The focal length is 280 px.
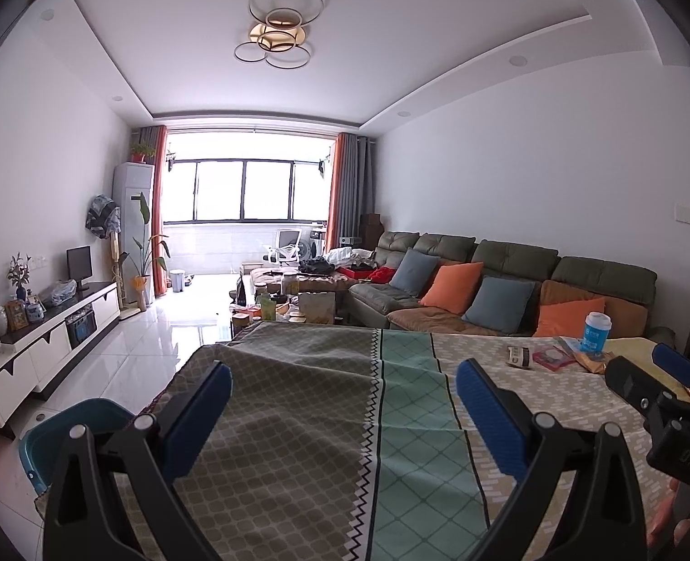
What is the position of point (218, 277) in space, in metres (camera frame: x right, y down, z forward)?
(-2.104, -0.045, 4.341)

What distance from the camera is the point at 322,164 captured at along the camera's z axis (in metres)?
4.809

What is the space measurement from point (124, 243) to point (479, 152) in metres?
3.664

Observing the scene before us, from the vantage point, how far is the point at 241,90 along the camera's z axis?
2281mm

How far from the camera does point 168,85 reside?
1825 millimetres

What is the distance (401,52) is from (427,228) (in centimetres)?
176.3

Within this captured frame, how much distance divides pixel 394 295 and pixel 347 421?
1.945 m

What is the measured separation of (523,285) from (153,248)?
12.107 ft

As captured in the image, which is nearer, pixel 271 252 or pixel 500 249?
pixel 500 249

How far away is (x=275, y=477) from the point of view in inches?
6.50

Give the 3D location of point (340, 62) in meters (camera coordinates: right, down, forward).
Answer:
(-0.037, -1.865, 1.857)

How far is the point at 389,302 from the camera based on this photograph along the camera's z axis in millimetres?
1923

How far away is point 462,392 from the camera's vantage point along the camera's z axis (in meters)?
0.098

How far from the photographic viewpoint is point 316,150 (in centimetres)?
447.2

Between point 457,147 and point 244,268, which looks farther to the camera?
point 244,268

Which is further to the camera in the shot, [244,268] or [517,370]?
[244,268]

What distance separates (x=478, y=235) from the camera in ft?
6.997
